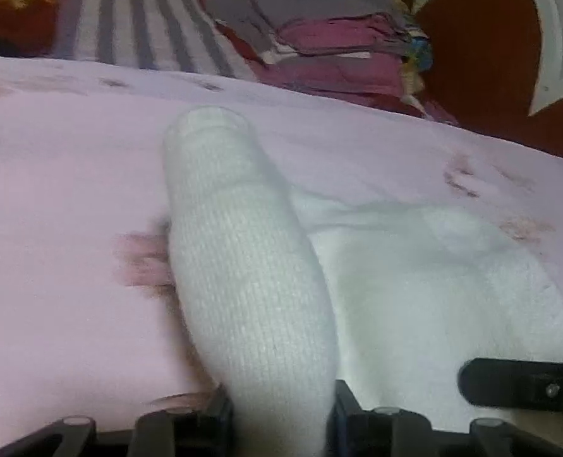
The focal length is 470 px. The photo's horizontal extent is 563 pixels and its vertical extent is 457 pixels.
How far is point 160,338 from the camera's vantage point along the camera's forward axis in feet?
0.761

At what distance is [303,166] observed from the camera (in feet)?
1.346

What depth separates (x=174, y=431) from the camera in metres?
0.099

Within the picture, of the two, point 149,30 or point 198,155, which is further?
point 149,30

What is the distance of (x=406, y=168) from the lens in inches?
19.43

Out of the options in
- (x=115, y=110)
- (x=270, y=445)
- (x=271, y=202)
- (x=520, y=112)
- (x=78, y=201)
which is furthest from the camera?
(x=520, y=112)

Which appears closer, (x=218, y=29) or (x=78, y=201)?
(x=78, y=201)

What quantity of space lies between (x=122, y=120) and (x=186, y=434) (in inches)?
12.26

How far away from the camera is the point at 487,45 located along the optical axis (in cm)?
132.6

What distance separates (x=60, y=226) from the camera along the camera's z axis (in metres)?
0.259

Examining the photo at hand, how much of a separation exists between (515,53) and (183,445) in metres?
1.481

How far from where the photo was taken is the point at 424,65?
1447 mm

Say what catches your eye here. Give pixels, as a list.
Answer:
- white knit cloth (253, 293)

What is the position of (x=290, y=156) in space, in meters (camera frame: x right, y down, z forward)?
(0.008, -0.064, 0.413)

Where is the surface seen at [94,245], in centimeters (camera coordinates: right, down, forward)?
(-10.9, 0.8, 25.9)

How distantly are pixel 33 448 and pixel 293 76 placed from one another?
1278mm

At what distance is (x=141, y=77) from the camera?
436 millimetres

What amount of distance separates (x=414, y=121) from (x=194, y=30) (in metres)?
0.963
